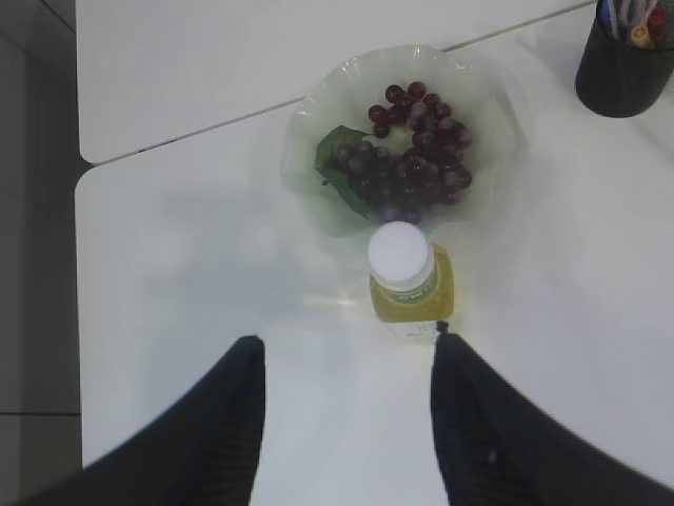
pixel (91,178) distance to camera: 65.5 cm
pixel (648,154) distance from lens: 49.7 cm
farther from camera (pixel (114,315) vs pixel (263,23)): Pixel (263,23)
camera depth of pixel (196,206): 60.3 cm
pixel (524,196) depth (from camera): 51.2 cm
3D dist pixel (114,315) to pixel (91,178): 18.7 cm
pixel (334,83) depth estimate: 55.2 cm
